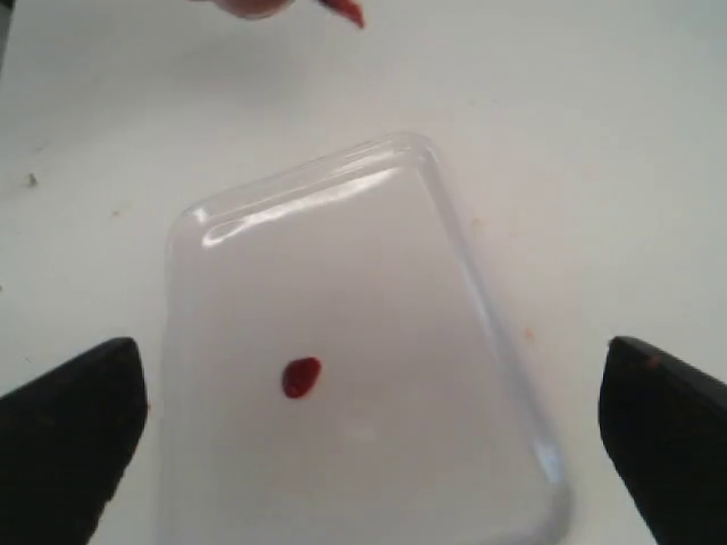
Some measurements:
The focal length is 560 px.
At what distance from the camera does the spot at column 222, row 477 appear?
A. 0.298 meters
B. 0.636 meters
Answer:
A
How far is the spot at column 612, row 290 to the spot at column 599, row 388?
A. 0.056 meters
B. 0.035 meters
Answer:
A
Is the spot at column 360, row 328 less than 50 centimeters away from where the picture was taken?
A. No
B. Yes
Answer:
B
